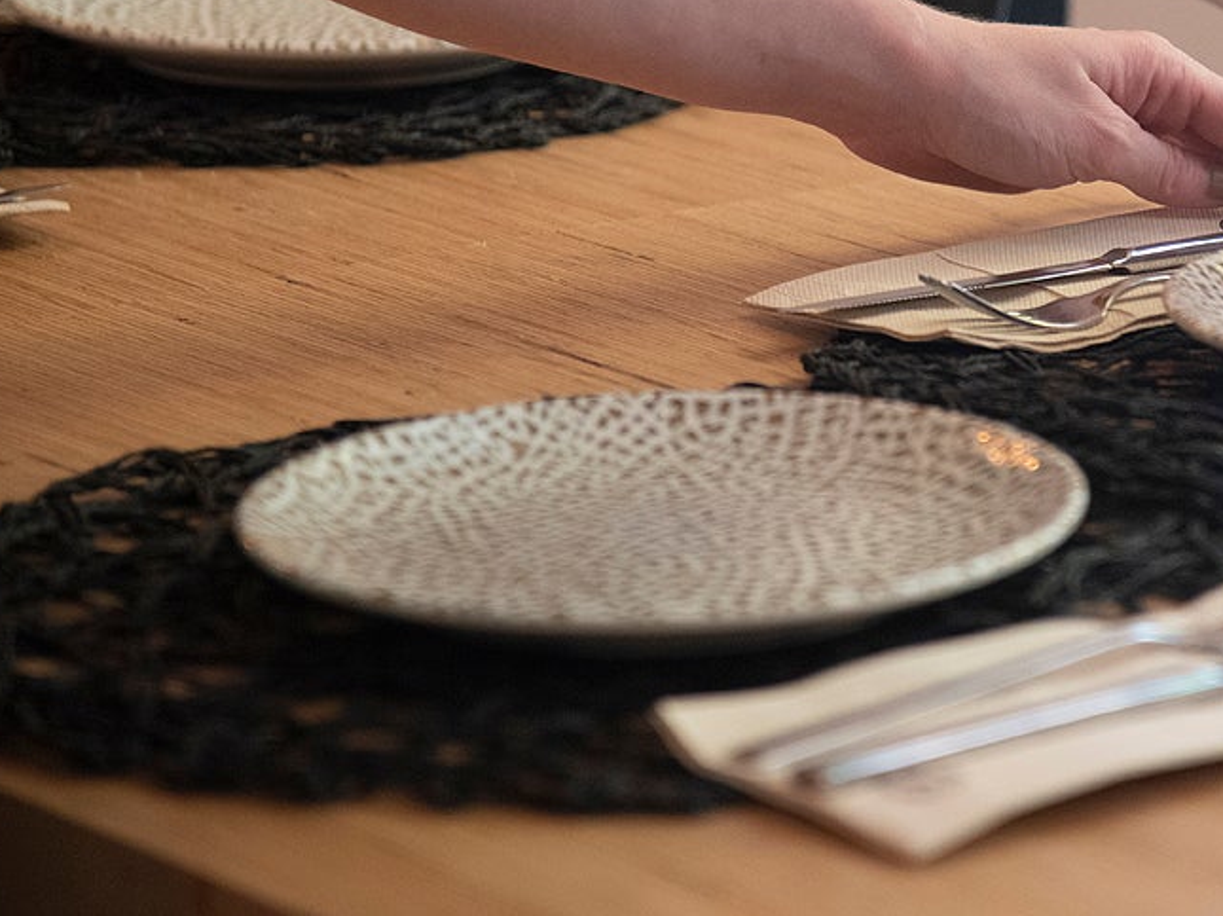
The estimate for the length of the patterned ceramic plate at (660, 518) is 266 mm.
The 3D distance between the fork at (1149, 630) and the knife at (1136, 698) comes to 36 mm.
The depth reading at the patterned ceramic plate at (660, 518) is 1171 mm.
